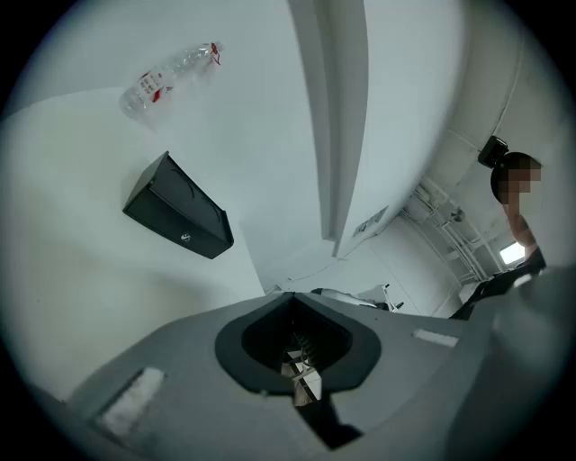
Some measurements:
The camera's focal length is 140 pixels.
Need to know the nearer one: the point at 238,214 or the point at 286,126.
The point at 286,126
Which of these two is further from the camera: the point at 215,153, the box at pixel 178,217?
The point at 215,153
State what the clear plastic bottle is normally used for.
Holding drinks such as water
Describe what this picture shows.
A wide-angle view from a gripper shows a clear plastic bottle and a black box-like object on a pale surface, with a person and pipes in the background of a white room.
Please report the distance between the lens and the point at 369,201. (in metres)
1.003 m
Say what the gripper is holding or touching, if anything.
The gripper does not appear to be holding anything.
